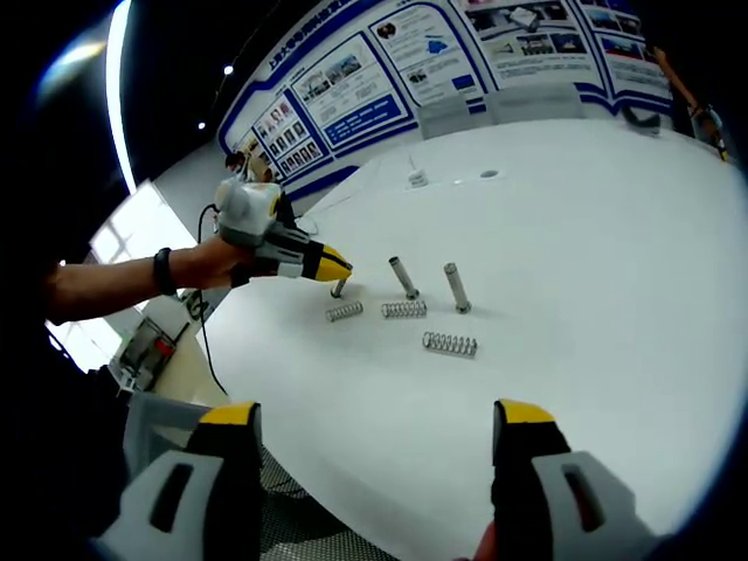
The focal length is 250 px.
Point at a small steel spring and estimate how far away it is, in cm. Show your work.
Location: (395, 309)
Endpoints: (381, 309), (426, 309)
Size in pixels = 426 - 381 = 45 px
True size: about 5.3 cm
Distance from the camera = focal length * true size / size in pixels = 250 * 5.3 / 45 = 29.4 cm
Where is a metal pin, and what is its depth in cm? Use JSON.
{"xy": [411, 292], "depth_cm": 28.5}
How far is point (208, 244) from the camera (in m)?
0.249
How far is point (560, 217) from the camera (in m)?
0.259
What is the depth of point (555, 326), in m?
0.175
